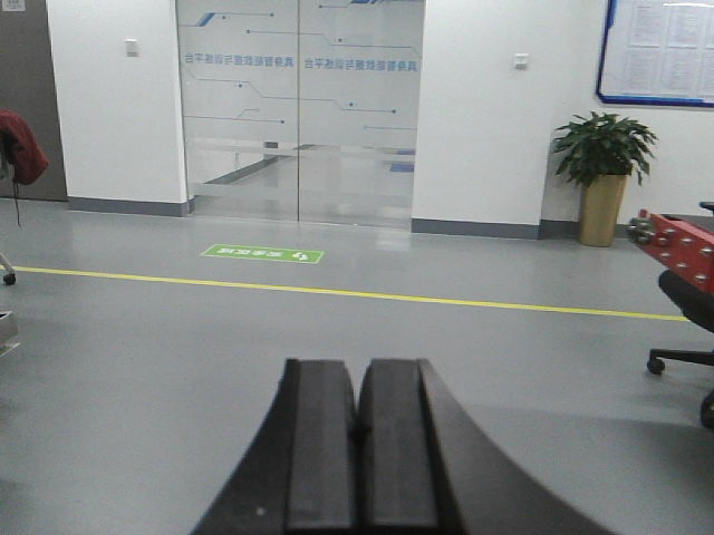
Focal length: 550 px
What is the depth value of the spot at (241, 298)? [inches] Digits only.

109.1

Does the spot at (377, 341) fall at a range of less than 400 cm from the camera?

yes

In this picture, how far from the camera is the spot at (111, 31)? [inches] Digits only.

161.7

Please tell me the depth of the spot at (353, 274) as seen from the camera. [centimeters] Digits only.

319.3

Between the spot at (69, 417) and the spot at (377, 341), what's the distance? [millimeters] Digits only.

1168

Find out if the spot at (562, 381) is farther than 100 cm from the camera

yes

